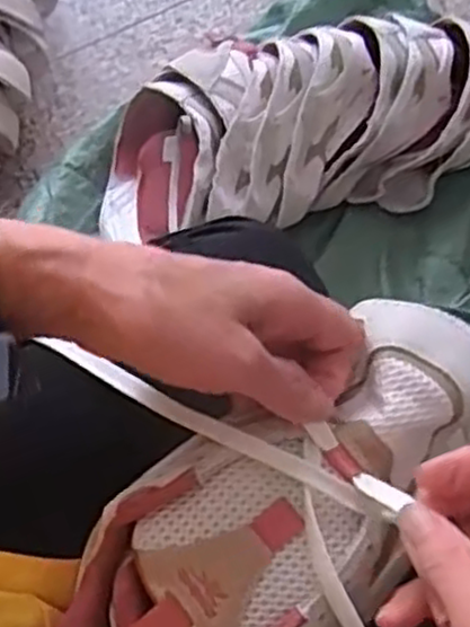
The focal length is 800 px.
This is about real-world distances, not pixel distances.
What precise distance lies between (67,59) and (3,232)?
0.64 metres

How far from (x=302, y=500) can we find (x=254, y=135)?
46.1cm

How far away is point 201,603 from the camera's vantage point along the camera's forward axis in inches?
12.32

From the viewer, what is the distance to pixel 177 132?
729mm

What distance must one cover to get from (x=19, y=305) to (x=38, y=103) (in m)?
0.61

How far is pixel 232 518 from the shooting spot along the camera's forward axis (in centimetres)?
32.2

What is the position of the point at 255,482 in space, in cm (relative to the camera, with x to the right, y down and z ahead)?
(0.8, 6.9, 32.4)

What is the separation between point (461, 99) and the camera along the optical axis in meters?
0.77

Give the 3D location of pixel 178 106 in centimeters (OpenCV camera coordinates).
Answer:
(-5.2, -18.6, 72.6)

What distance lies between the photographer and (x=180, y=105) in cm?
71.8

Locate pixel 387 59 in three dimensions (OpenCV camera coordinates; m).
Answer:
(0.135, -0.228, 0.738)

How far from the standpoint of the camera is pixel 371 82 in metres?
0.75

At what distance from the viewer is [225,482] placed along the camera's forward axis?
32.5 cm

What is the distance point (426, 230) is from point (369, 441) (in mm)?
517

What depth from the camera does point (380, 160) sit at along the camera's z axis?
793 millimetres

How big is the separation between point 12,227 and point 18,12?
54.1cm

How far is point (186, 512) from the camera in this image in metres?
0.32
